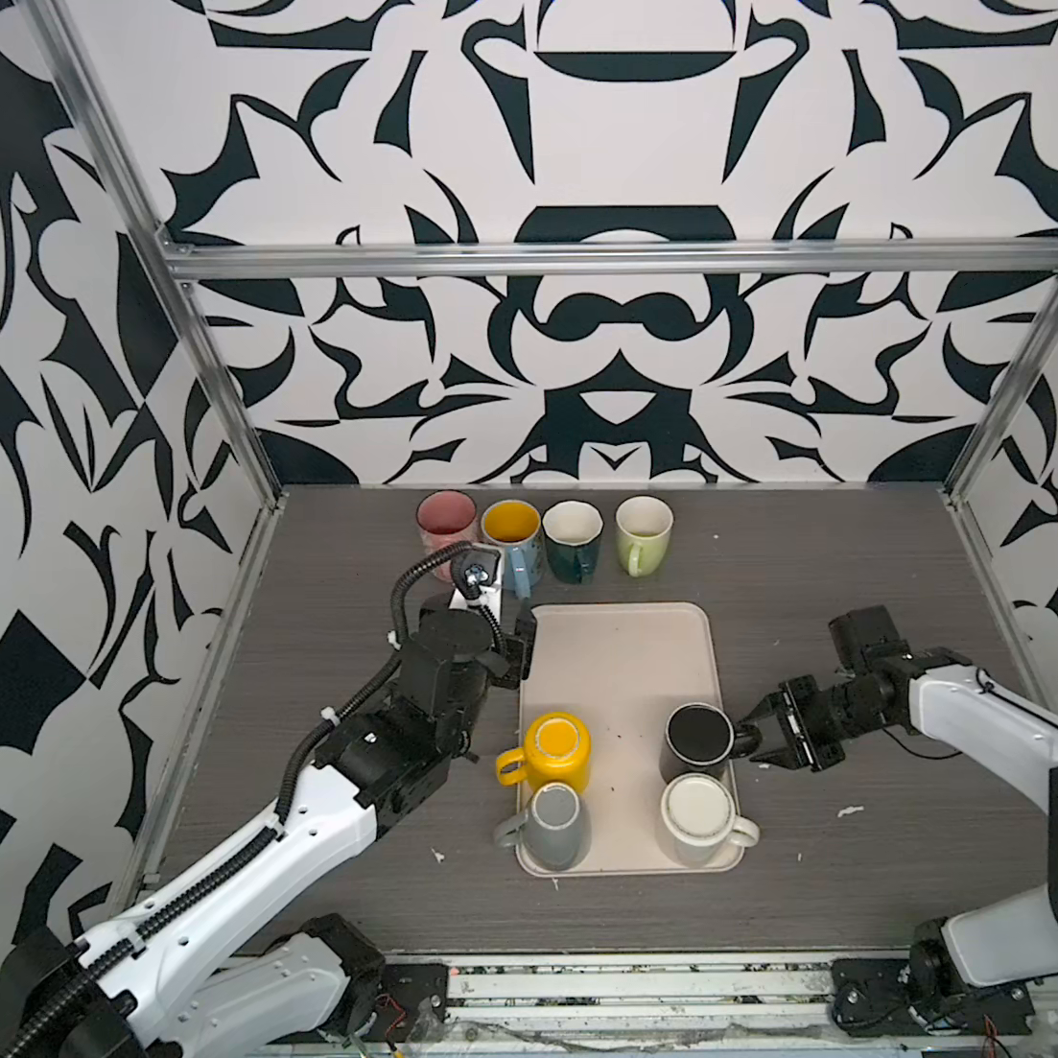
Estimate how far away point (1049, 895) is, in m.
0.494
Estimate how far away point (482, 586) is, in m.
0.644
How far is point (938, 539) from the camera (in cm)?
120.3
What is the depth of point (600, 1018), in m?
0.745
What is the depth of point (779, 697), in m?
0.831
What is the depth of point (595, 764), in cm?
93.4
